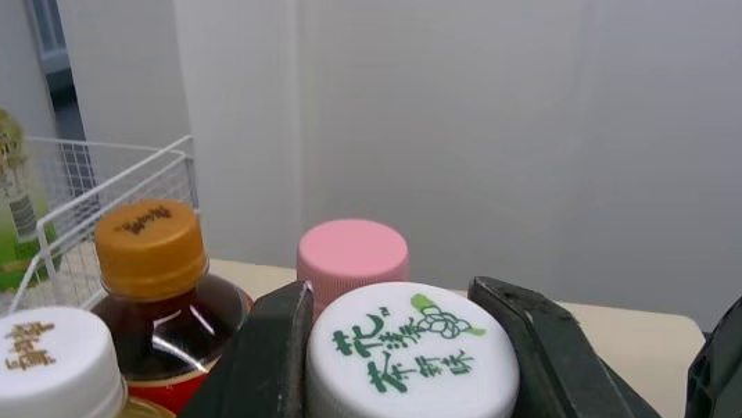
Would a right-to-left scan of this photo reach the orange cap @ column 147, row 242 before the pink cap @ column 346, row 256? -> no
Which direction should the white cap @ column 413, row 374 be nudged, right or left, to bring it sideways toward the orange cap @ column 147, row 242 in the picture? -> left
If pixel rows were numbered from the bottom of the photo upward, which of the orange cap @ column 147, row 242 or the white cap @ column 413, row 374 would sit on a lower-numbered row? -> the white cap
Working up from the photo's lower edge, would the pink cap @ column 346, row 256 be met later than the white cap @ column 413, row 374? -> yes
